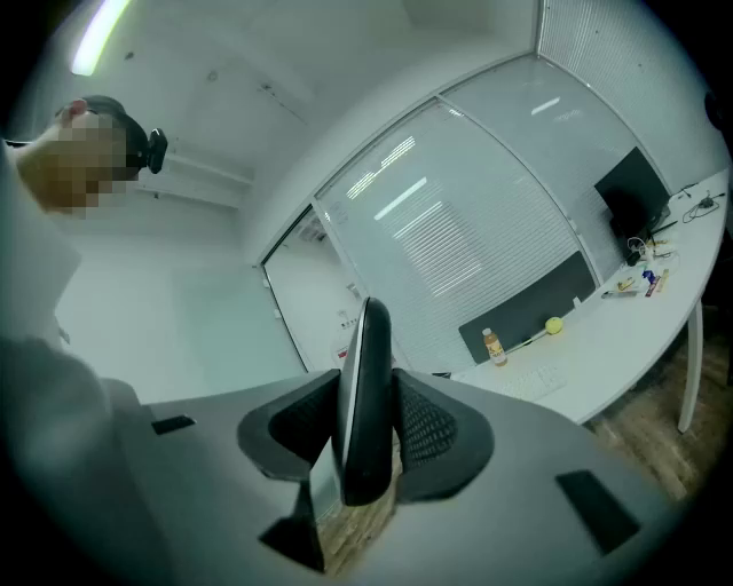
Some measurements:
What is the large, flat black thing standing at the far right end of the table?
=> A computer monitor
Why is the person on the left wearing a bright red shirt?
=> The person's top isn't red; it looks pale or white.
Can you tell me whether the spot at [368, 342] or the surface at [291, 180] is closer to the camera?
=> the spot at [368, 342]
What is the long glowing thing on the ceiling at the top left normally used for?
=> Lighting the room
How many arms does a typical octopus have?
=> A typical octopus has eight arms.
